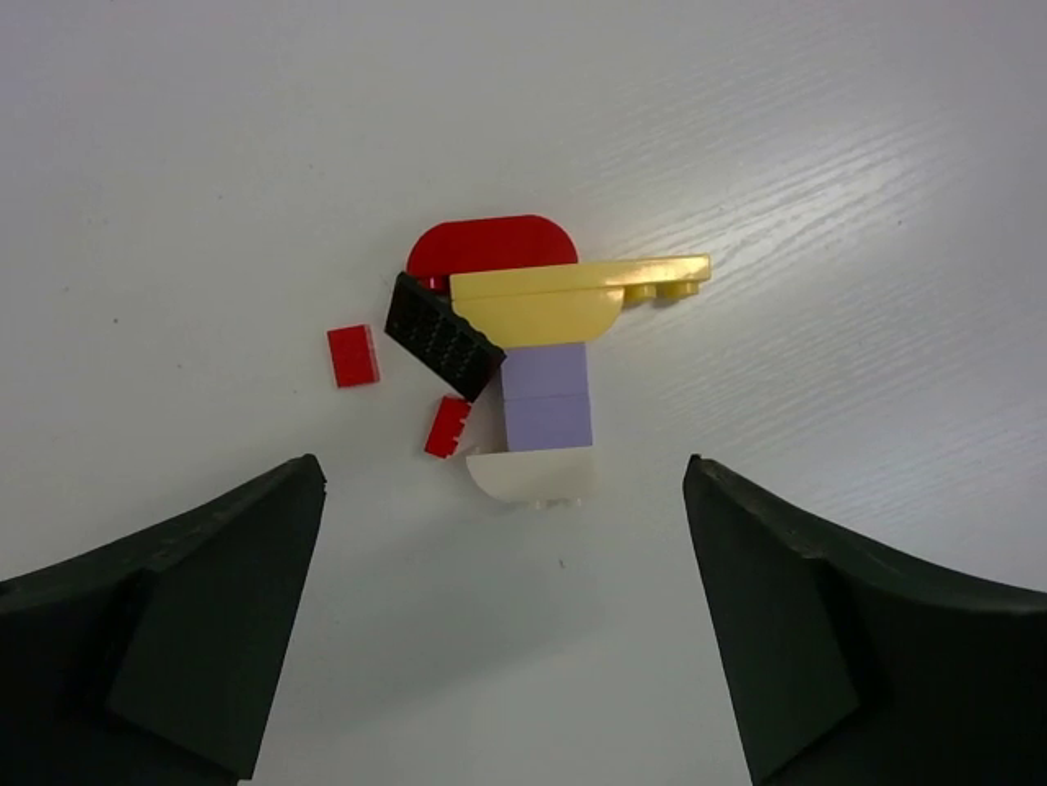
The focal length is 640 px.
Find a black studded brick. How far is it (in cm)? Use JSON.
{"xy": [442, 336], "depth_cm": 24.2}
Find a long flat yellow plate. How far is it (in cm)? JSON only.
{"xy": [573, 295], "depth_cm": 23.5}
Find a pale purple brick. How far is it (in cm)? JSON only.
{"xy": [550, 405], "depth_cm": 23.8}
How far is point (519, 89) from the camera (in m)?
0.260
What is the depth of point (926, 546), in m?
0.268
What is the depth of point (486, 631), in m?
0.274
